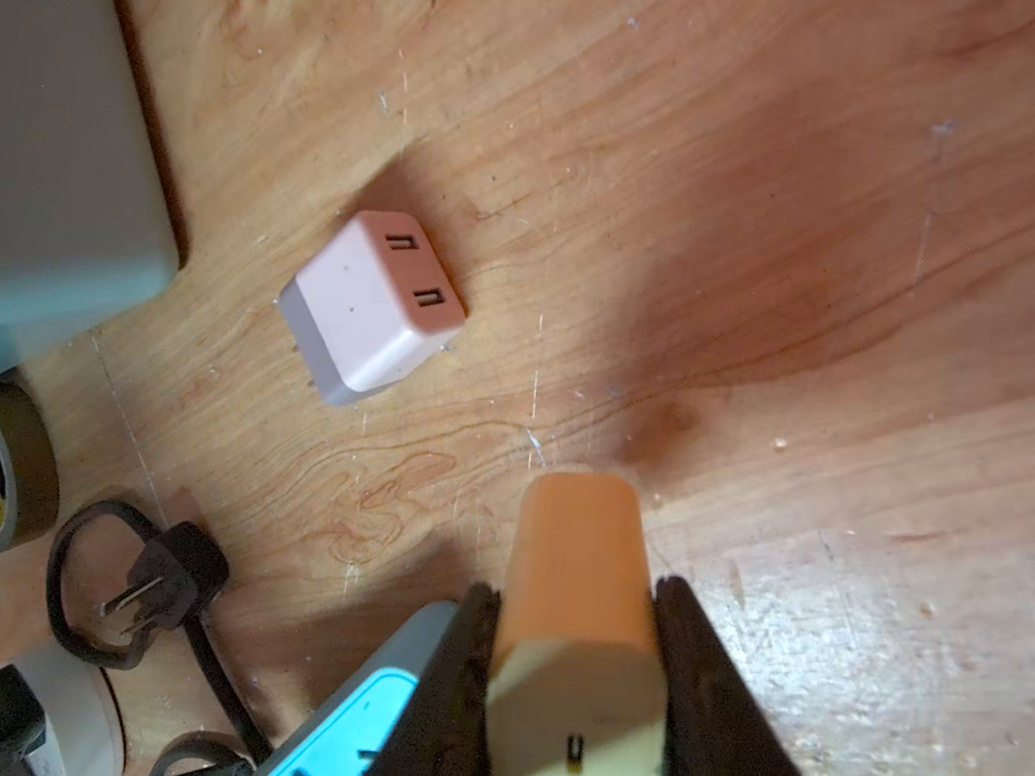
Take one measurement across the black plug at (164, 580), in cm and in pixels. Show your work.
Actual size ~ 3.8 cm
Edges: (136, 561), (203, 608)
Size in pixels = sqrt((203 - 136)**2 + (608 - 561)**2) = 82 px
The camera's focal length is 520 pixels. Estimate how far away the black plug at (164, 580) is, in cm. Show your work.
Depth = focal length * actual size / size in pixels = 520 * 3.8 / 82 = 24.1 cm
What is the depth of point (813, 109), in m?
0.12
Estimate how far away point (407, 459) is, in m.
0.19
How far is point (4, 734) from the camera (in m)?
0.29
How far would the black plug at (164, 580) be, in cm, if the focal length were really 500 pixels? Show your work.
Depth = focal length * actual size / size in pixels = 500 * 3.8 / 82 = 23.2 cm
